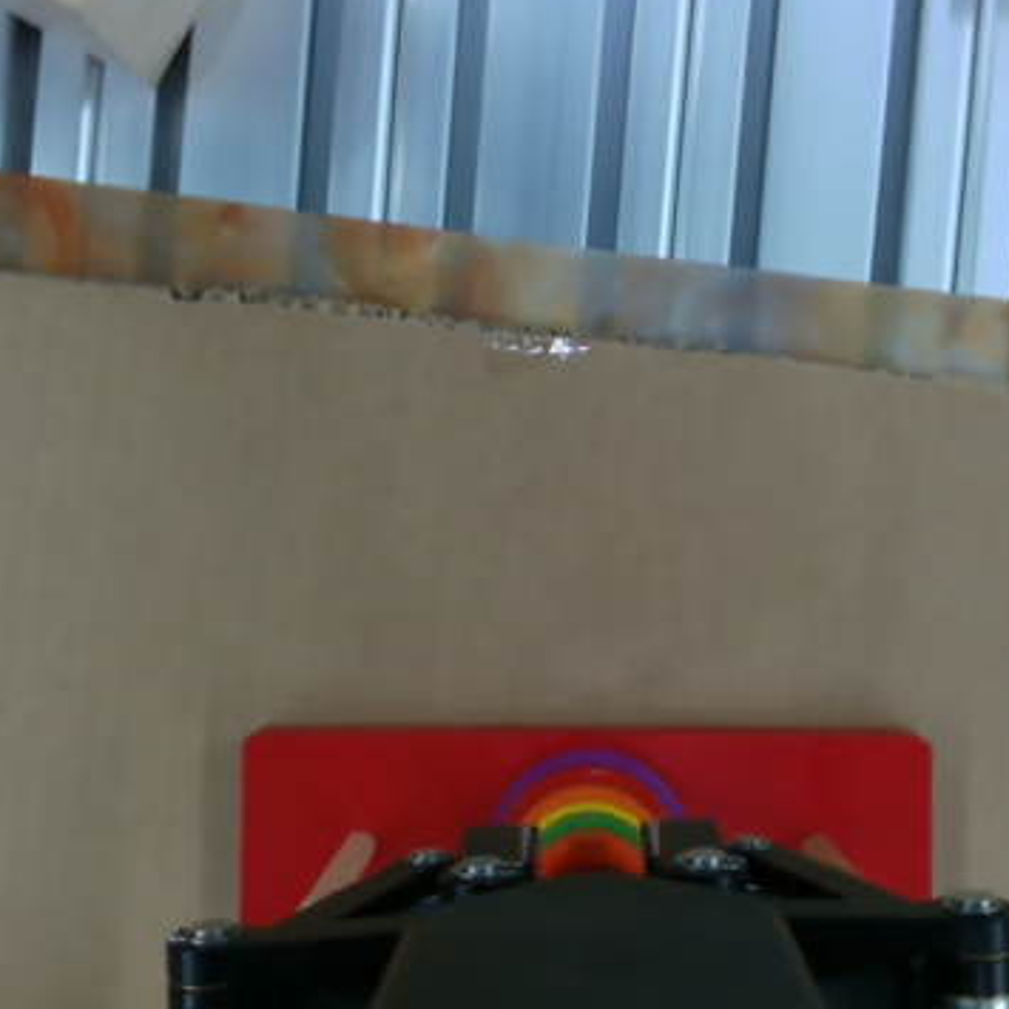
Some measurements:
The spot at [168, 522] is 0 mm above the table.
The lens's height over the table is 346 mm.
